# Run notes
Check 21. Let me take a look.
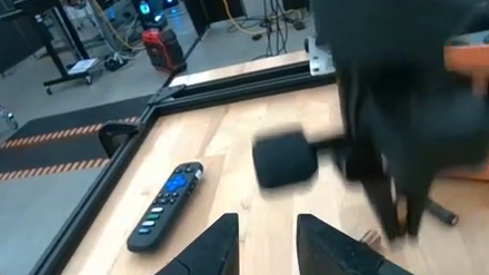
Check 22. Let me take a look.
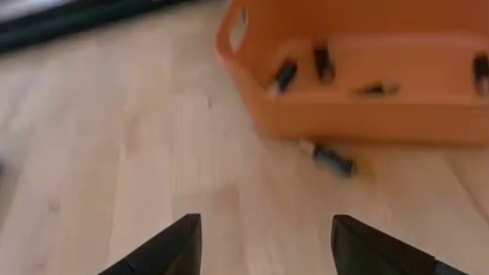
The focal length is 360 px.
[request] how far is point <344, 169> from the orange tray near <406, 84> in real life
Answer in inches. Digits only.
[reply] 3.8
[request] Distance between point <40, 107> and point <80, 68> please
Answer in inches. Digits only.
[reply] 2.5
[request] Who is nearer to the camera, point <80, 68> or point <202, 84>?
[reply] point <202, 84>
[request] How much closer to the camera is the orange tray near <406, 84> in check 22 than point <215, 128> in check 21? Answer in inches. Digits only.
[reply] 10.9
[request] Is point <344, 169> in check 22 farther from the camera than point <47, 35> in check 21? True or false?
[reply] false
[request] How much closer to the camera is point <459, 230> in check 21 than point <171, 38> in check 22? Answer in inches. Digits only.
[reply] 4.4
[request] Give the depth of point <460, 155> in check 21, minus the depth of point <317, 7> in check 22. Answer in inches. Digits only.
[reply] -5.5
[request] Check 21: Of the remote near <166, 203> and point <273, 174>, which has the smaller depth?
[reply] point <273, 174>
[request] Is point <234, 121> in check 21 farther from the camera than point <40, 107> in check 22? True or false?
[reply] true
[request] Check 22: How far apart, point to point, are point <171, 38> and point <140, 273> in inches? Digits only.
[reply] 14.6
